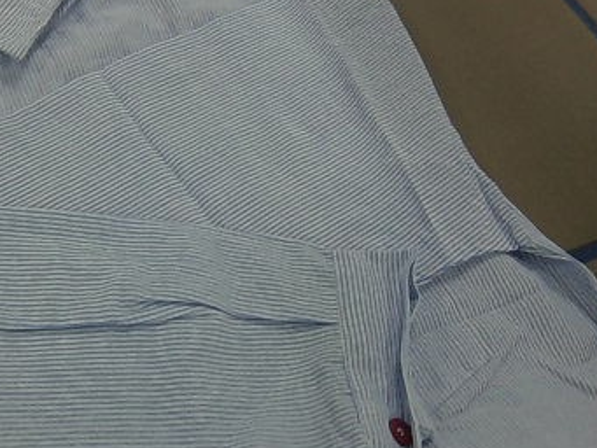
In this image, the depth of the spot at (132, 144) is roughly 42.3 centimetres.
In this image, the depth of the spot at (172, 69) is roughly 46.1 centimetres.
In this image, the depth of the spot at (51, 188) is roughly 39.4 centimetres.
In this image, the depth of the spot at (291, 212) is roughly 42.8 centimetres.
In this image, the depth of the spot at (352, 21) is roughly 50.3 centimetres.
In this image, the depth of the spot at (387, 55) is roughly 49.3 centimetres.
